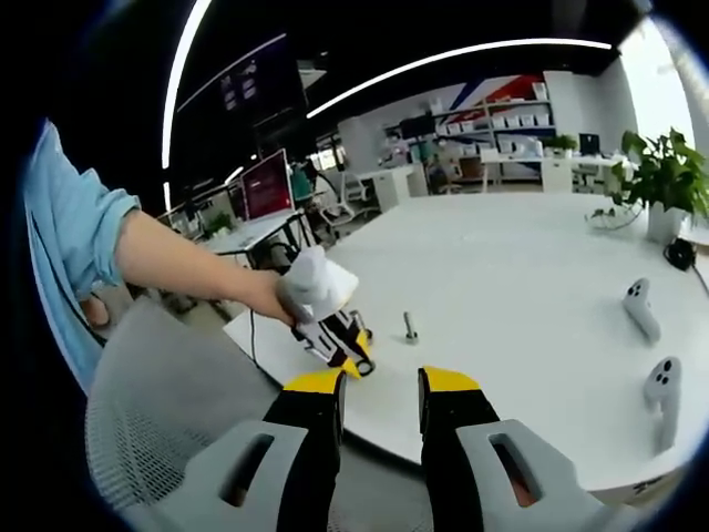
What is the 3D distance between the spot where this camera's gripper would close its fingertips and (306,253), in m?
0.151

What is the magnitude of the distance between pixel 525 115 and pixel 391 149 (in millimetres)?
3710

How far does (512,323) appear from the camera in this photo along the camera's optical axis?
1.076 feet

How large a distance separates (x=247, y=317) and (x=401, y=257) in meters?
0.477

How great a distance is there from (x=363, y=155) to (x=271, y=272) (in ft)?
22.073

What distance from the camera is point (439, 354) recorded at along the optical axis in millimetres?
327

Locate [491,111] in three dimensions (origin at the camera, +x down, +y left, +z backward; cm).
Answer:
(-388.8, -301.1, -439.6)

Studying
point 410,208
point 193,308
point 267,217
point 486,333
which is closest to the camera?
point 486,333

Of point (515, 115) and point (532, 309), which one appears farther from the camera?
point (515, 115)

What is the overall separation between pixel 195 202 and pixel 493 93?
7.496 metres

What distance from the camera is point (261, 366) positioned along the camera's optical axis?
40.0cm

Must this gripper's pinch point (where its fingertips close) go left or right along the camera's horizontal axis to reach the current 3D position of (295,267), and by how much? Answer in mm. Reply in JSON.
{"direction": "left", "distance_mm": 90}

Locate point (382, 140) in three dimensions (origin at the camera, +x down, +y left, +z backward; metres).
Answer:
(-3.556, -0.321, -5.972)

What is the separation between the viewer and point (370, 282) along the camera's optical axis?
1.936 ft

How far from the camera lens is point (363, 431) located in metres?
0.243

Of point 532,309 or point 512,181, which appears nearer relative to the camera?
point 532,309

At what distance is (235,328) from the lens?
1.822 ft

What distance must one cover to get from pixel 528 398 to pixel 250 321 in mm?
639

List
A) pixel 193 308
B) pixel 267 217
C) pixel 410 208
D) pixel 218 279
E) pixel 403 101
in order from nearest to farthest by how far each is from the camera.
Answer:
pixel 218 279, pixel 267 217, pixel 410 208, pixel 193 308, pixel 403 101

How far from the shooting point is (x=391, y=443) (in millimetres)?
218

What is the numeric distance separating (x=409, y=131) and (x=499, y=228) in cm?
435.8

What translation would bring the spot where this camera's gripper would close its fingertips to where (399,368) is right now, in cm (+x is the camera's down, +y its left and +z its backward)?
(9.7, -3.0, -19.7)

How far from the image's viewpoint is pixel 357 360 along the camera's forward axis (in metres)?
0.361

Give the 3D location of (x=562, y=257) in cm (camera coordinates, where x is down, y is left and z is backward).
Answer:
(-2.0, -45.5, -42.5)

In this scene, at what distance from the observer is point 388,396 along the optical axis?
28.5 centimetres

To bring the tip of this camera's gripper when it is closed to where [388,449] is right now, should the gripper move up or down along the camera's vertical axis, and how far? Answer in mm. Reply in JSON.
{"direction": "down", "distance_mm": 158}

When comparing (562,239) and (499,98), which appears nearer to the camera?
(562,239)
